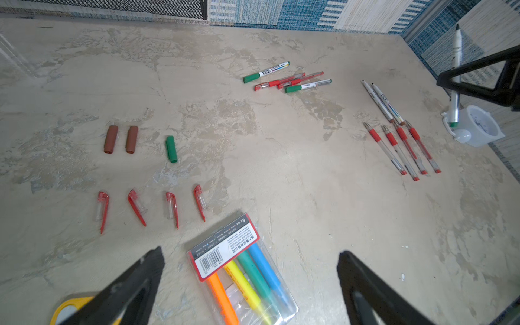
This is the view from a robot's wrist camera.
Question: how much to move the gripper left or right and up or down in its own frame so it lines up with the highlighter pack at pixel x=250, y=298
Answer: 0.2 cm to the right / 16.7 cm down

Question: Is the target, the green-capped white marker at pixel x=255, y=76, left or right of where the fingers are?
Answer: Right

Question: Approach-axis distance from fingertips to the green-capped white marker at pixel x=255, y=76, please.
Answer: 37.6 cm

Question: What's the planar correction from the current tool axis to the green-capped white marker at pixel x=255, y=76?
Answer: 1.8 cm to the right / 5.6 cm up

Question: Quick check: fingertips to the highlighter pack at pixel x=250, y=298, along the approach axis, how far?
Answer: 7.0 cm

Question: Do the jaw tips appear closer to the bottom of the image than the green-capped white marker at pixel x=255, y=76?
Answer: Yes

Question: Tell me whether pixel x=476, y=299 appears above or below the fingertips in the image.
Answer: Below

